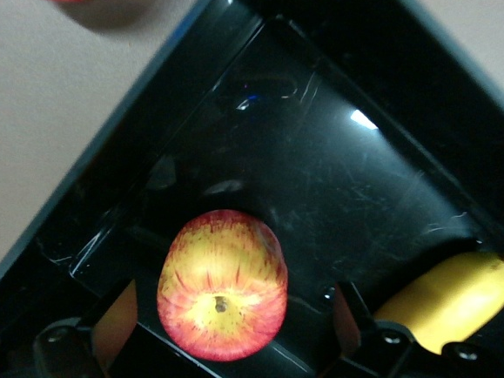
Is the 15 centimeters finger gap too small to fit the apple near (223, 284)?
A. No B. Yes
A. No
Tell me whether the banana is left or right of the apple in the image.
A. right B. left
A. right
